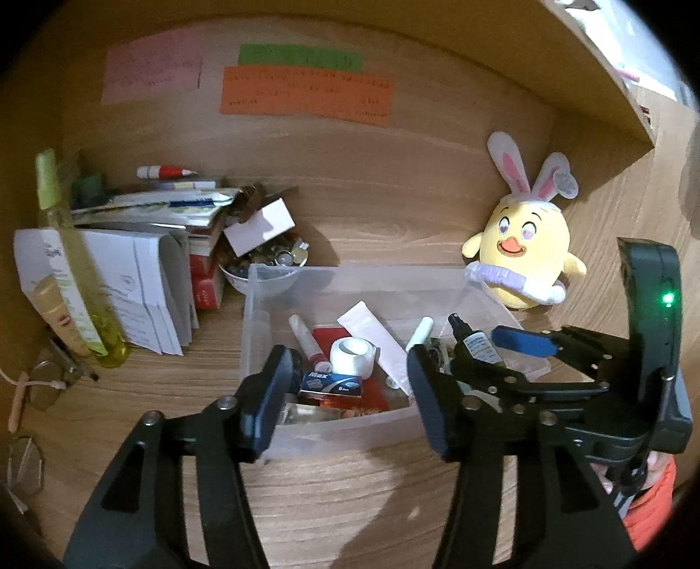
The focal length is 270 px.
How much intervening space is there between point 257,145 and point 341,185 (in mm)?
122

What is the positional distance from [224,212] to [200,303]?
0.103m

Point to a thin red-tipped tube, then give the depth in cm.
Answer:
(306,346), 24.0 cm

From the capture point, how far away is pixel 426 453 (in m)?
0.192

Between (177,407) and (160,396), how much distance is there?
0.89 inches

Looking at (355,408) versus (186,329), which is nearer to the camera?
(355,408)

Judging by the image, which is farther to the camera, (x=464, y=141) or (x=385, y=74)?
(x=464, y=141)

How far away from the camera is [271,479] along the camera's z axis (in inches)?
6.23

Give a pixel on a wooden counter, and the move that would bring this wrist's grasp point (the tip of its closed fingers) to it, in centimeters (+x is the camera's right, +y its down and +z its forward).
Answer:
(350, 504), offset (0.1, 13.1, 2.1)

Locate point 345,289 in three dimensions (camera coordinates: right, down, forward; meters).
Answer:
(-0.004, 0.007, 0.281)

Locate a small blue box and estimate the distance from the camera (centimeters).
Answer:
(335,383), 20.5 centimeters

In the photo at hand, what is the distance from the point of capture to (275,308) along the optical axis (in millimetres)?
277

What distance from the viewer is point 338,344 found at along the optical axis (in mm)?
234

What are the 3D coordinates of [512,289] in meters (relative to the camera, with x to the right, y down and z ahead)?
(0.225, 0.010, 0.321)

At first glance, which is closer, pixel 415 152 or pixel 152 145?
pixel 152 145

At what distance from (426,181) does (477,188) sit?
99mm

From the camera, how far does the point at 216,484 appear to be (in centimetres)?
4.4

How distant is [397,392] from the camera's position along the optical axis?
0.799 ft

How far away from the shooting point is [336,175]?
0.331 metres

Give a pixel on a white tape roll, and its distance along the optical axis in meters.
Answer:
[352, 352], 0.237 meters

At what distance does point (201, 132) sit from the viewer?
249mm
